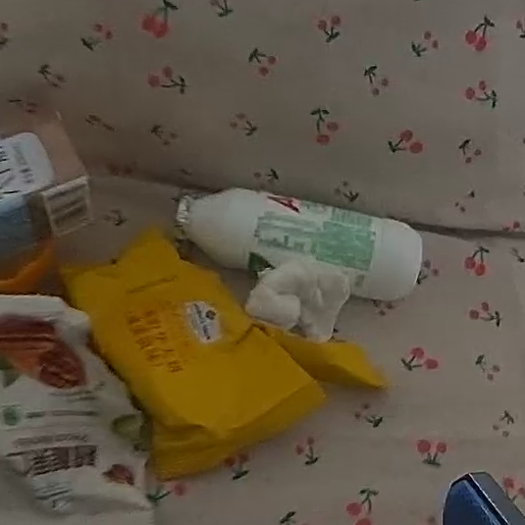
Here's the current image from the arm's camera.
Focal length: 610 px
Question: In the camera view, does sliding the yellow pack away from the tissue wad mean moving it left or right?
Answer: left

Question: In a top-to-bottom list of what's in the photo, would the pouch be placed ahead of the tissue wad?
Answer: no

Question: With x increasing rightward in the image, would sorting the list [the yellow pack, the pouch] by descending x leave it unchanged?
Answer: yes

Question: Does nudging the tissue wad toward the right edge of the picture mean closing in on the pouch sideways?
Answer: no

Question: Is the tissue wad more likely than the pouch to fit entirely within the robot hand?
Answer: yes

